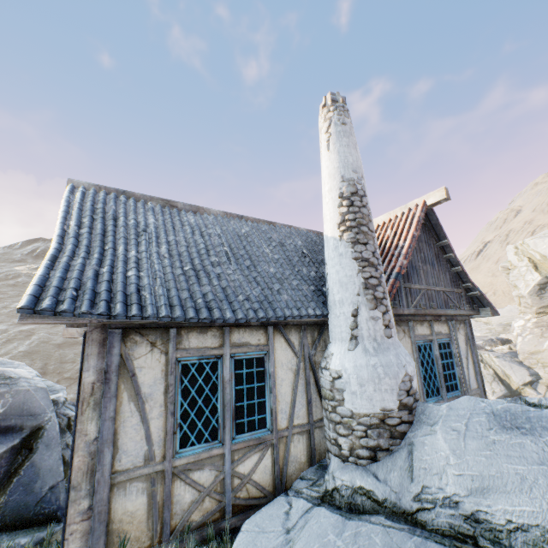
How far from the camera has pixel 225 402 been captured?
4316 mm

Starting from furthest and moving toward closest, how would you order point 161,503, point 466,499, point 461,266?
point 461,266 > point 161,503 > point 466,499

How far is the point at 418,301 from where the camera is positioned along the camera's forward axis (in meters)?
6.39

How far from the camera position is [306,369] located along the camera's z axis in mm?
5258

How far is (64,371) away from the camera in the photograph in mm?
30203

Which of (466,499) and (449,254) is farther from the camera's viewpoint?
(449,254)

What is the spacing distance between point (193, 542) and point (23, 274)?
271 ft

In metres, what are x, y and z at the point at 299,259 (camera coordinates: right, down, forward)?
(0.64, -0.36, 6.94)

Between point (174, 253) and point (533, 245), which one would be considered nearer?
point (174, 253)

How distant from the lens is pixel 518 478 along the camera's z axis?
10.3 feet

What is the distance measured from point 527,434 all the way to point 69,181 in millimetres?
8666

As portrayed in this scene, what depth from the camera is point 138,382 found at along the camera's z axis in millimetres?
3773

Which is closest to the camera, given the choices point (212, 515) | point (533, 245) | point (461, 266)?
point (212, 515)

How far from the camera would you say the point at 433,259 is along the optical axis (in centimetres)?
723

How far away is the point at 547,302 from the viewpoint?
27.6 meters

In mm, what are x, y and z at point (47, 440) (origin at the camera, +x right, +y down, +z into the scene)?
(-3765, 2768, 4555)

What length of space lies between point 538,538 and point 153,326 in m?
4.93

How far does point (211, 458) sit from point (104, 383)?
190cm

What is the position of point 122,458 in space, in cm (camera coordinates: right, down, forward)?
(-195, 236, 351)

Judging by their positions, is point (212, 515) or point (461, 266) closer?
point (212, 515)

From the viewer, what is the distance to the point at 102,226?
4.90 meters

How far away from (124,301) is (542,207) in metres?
95.4

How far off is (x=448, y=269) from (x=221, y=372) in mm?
6666
